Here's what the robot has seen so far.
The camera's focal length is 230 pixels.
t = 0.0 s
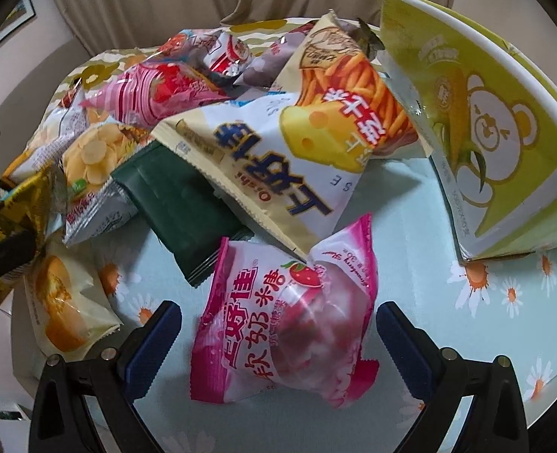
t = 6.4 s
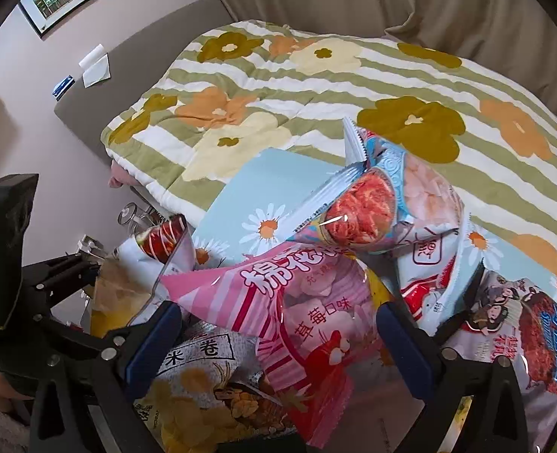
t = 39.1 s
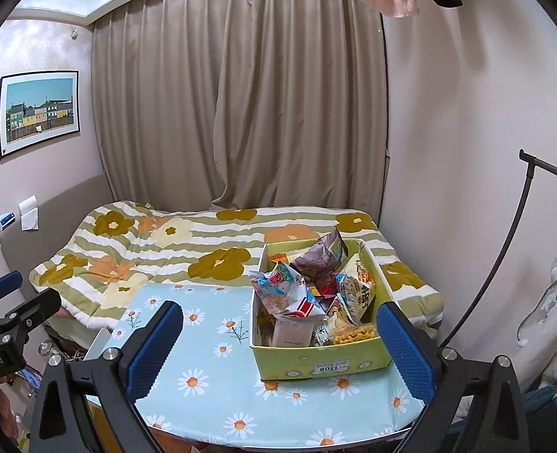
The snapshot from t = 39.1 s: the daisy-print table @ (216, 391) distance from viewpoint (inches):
12.8
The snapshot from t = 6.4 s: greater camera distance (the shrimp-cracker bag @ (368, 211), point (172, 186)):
point (172, 186)
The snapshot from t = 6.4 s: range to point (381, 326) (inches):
3.7
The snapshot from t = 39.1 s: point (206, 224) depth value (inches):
51.9
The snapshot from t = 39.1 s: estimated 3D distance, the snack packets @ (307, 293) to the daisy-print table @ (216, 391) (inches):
9.6
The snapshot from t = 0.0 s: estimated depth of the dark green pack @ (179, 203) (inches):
5.3
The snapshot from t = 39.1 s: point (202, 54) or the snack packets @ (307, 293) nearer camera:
snack packets @ (307, 293)
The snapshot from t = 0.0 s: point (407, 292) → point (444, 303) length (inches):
1.3
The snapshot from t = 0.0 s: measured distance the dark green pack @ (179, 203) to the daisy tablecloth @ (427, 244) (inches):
6.8
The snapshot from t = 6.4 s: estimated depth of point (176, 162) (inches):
21.3
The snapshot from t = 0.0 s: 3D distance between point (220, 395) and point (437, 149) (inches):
9.1
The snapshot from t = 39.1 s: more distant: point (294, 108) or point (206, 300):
point (294, 108)
